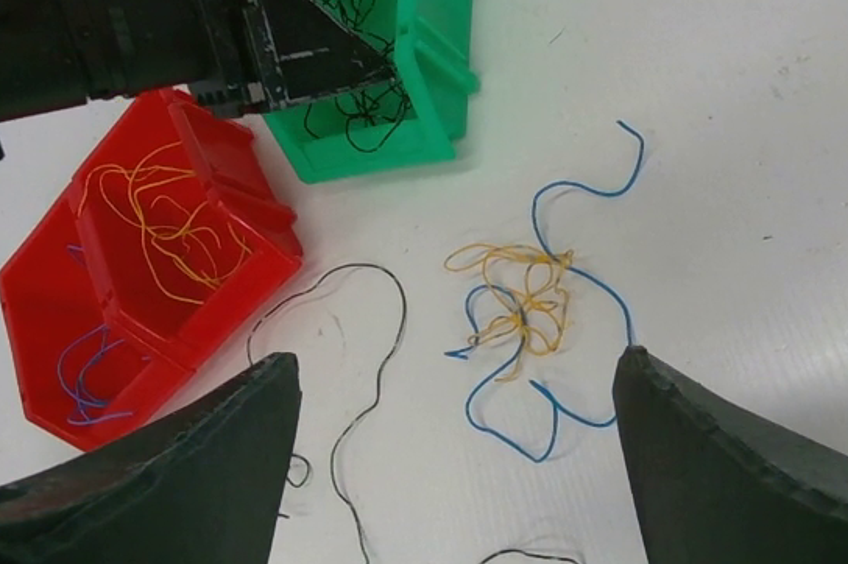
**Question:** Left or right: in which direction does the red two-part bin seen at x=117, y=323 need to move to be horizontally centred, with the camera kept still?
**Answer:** right

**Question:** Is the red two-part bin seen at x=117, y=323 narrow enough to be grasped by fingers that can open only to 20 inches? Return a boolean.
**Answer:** true

